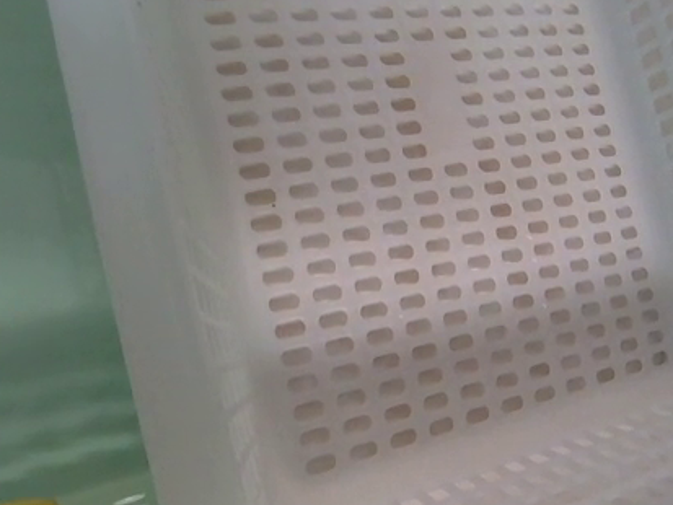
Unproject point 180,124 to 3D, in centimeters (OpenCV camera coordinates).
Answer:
(-4.9, -4.0, 21.1)

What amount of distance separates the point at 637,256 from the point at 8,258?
244mm

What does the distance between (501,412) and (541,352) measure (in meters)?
0.030

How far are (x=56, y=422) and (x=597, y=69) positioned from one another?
0.260 meters

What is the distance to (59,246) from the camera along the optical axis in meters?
0.208

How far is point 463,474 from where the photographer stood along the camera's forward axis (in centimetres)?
22.2

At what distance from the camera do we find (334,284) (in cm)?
23.1

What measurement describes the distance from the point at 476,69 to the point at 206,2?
0.109 meters

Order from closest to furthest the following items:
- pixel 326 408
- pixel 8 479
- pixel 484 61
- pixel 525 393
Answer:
pixel 8 479 < pixel 326 408 < pixel 525 393 < pixel 484 61

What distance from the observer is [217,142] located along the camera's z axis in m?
0.226

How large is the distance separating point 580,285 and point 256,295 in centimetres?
13.6

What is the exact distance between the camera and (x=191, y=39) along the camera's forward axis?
23.1 centimetres

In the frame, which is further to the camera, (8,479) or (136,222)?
(8,479)

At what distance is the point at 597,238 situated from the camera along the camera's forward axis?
10.61 inches

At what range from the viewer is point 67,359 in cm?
20.2

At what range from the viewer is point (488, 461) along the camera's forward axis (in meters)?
0.229

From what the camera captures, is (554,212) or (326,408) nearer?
(326,408)

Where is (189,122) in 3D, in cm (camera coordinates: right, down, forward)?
(-4.8, -4.3, 22.1)

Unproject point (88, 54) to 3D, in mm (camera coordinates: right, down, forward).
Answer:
(-44, -35, 120)

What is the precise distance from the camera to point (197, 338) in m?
0.117

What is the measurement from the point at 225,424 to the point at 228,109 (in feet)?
0.467

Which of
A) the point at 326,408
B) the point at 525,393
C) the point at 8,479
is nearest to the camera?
the point at 8,479

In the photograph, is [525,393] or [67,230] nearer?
[67,230]
